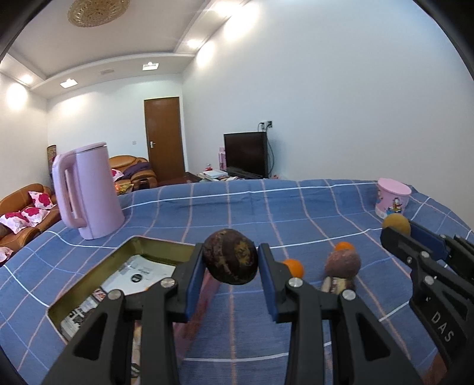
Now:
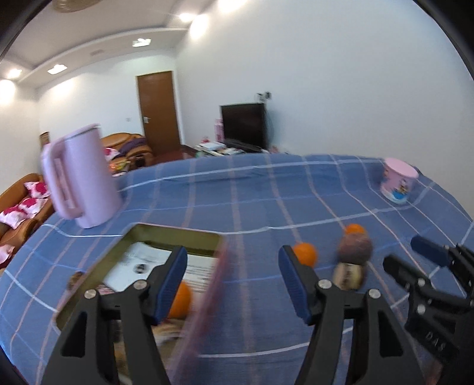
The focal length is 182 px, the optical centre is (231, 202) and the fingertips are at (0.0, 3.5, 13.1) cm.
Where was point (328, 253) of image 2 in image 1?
[317, 270]
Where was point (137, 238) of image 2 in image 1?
[136, 251]
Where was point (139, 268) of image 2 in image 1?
[135, 278]
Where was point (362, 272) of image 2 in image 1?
[349, 285]
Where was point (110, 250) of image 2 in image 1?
[110, 260]
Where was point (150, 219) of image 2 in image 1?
[149, 235]
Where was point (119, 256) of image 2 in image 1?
[117, 266]
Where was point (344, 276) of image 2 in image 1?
[330, 289]
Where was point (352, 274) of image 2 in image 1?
[338, 286]
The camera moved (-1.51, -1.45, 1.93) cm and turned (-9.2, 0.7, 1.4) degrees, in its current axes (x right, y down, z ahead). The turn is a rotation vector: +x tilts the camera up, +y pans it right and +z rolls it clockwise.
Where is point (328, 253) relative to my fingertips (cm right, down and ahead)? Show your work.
Match in image 1: (317, 270)
Lens distortion: too large to triangulate
Depth ≈ 22.1 cm
Right of the camera ≈ 13.6 cm
Down from the camera ≈ 7.1 cm
From the fingertips = (right, down, depth) - fingertips = (13.6, 7.1, 22.1) - (0.0, 3.5, 13.1) = (13.6, 3.6, 9.0) cm
Between the fingers? no
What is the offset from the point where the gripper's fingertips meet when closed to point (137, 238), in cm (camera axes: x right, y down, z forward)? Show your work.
Match in image 1: (136, 251)
Lens distortion: too large to triangulate
Depth ≈ 24.9 cm
Right of the camera ≈ -14.5 cm
Down from the camera ≈ 5.6 cm
From the fingertips = (right, down, depth) - fingertips = (-14.5, 5.6, 24.9) - (0.0, 3.5, 13.1) = (-14.5, 2.1, 11.8) cm
Between the fingers? no
